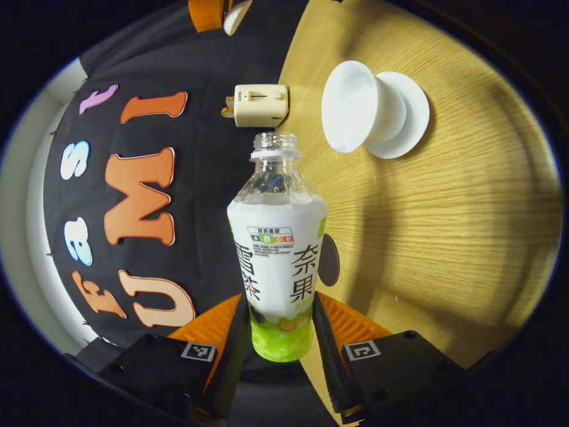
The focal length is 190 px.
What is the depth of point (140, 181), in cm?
50.1
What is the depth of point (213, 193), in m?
0.563
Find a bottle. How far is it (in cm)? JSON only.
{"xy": [278, 208], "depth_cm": 8.2}
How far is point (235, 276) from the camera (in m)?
0.599
